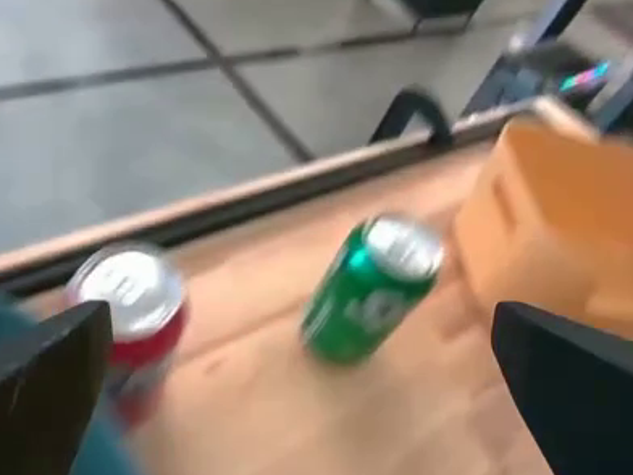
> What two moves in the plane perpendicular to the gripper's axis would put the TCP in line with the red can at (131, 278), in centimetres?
7.7 centimetres to the left and 5.7 centimetres down.
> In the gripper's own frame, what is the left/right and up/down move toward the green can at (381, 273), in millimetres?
65 millimetres to the right and 80 millimetres down.
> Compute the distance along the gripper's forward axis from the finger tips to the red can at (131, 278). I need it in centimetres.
14.8 centimetres.
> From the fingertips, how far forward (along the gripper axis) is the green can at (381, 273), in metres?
0.206 metres.
